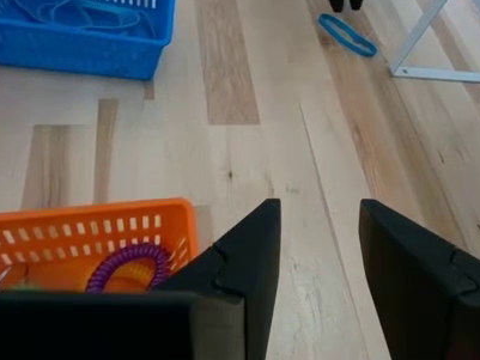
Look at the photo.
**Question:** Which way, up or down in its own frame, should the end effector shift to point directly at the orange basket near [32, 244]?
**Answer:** Down

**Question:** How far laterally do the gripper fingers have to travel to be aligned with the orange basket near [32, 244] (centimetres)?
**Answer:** Left 15.4 cm

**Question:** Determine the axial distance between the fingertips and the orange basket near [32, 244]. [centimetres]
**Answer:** Around 9.0 cm

